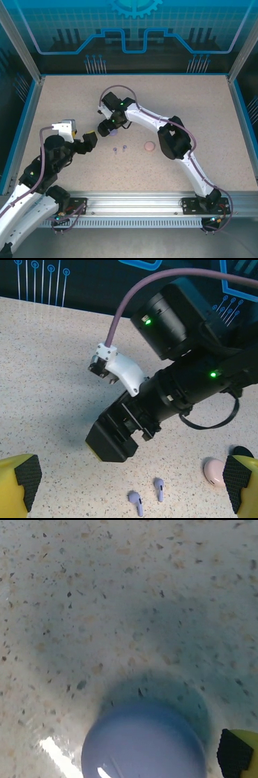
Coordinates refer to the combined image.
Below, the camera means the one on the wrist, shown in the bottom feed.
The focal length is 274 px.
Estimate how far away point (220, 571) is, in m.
0.108
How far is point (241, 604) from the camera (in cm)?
10.7
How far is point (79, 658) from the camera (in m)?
0.125
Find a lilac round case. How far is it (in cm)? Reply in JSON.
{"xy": [144, 757], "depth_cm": 10.1}
